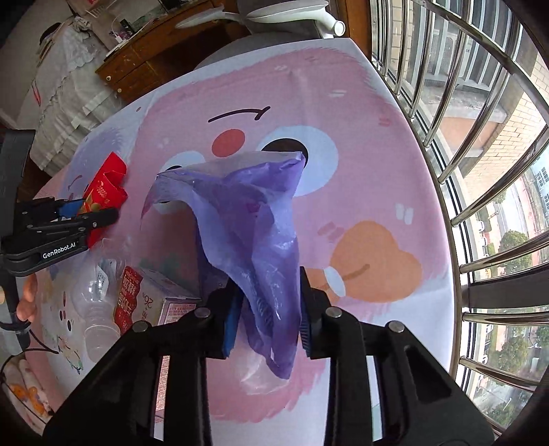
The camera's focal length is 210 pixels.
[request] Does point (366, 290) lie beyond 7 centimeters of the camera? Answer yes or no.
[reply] yes
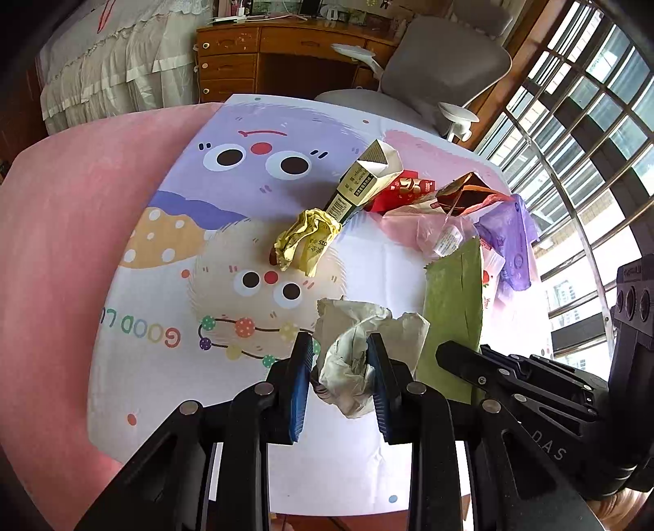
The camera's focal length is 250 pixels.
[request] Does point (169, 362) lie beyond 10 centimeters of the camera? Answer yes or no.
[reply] yes
